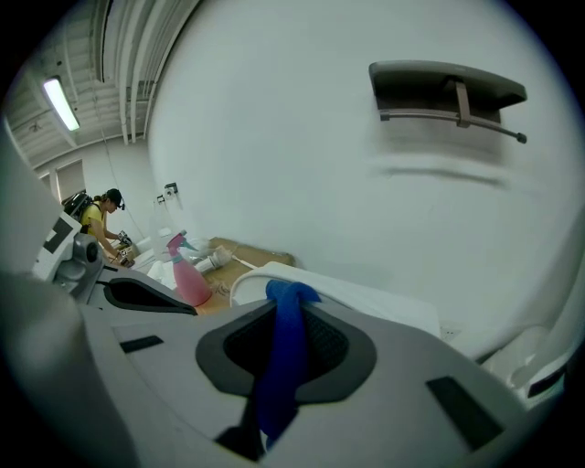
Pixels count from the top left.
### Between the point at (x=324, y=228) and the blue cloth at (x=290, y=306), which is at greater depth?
Farther: the point at (x=324, y=228)

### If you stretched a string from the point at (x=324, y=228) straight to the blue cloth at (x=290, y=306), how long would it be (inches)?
Around 12.5 inches, point to point.

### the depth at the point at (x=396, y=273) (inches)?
It's roughly 12.0 inches from the lens.

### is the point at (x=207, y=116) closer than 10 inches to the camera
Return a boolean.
false

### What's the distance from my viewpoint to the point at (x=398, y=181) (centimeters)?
Roughly 23.9 centimeters from the viewpoint.

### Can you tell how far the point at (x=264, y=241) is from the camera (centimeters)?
56.0 centimeters from the camera.

